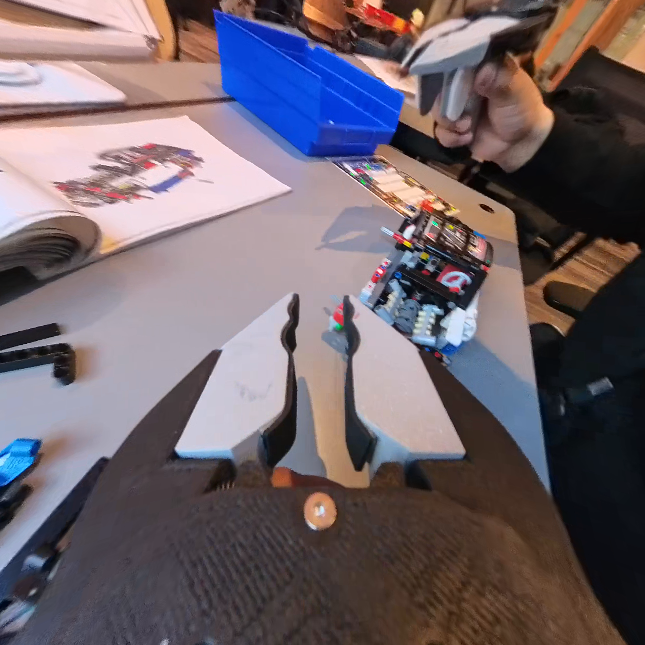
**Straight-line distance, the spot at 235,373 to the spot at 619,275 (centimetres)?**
roughly 36.0cm

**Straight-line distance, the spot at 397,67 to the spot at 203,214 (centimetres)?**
roughly 67.0cm

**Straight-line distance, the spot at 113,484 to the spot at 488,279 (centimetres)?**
roughly 42.1cm

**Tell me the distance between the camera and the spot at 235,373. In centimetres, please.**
That's 8.4cm.

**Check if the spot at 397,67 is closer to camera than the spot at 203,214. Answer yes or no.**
No.

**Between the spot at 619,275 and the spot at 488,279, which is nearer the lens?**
The spot at 619,275 is nearer.

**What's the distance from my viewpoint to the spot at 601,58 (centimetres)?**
Close to 92.0cm.

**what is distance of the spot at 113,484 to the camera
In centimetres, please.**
Depth: 5.7cm.

